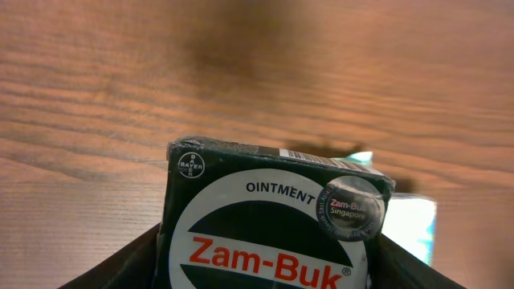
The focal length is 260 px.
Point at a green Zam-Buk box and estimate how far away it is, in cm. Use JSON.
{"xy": [274, 215], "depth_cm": 7.2}
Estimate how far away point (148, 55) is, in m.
0.203
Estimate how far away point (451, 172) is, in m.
0.271
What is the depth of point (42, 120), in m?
0.191
